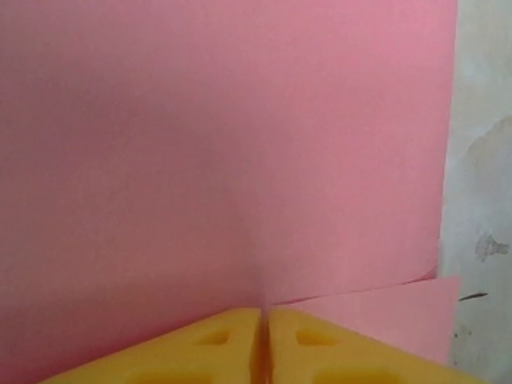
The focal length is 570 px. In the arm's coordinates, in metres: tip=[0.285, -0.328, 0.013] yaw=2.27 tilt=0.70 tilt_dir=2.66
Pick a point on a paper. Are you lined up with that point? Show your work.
Paper: at (167, 38)
Spot straight below the gripper: (262, 334)
Gap right in the picture ~ -0.016 m
Gap up in the picture ~ 0.050 m
Picture right, in the arm's axes = (cos(yaw), sin(yaw)) = (cos(2.27), sin(2.27)) = (-0.644, 0.765)
Picture up, in the arm's axes = (-sin(yaw), cos(yaw)) = (-0.765, -0.644)
Move = gap right * picture right + gap up * picture up = -0.016 * (-0.644, 0.765) + 0.050 * (-0.765, -0.644) = (-0.028, -0.044) m
Target = tip + move = (0.285, -0.328) + (-0.028, -0.044) = (0.257, -0.372) m
Distance to move = sqrt((-0.028)**2 + (-0.044)**2) = 0.052 m
Lined up (within 0.02 m)? 0.052 >= 0.02, so no
